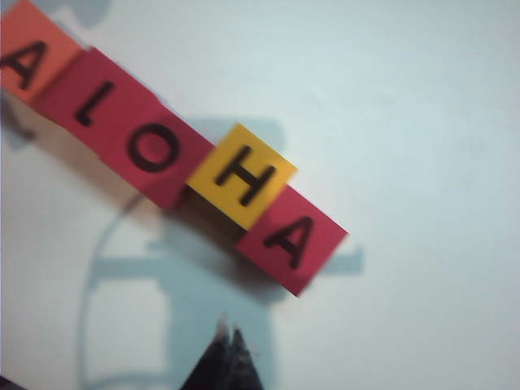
Which way and how far, horizontally and vertically, to line the fingers up with the orange block at (38,50)? [centimetres] -> Left 13.3 cm / up 3.8 cm
Looking at this photo, what's the depth of the orange block at (38,50)? [centimetres] -> 22.6 cm
